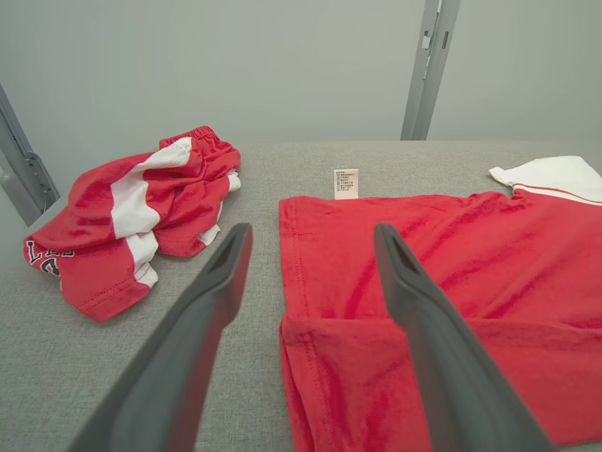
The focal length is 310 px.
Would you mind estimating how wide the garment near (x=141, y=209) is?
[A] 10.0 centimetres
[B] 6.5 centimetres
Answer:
[A] 10.0 centimetres
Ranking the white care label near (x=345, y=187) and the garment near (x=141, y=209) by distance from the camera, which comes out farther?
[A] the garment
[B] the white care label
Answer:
[B] the white care label
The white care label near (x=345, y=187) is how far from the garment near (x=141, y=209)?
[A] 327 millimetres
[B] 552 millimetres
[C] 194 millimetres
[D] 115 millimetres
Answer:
[C] 194 millimetres
